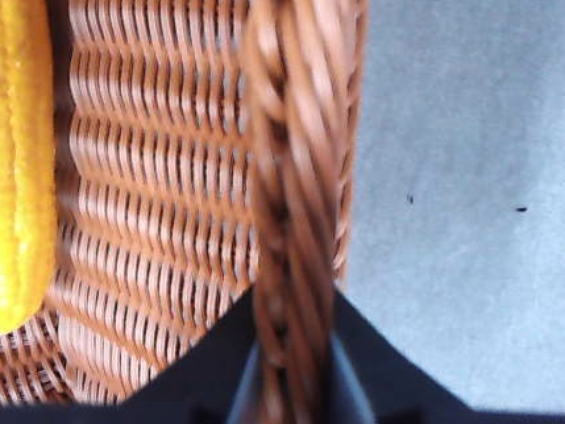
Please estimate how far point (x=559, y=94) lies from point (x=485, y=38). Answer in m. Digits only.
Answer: 0.044
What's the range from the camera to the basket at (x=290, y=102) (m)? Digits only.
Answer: 0.092
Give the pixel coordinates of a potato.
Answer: not visible
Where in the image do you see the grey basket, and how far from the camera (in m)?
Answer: not in the image
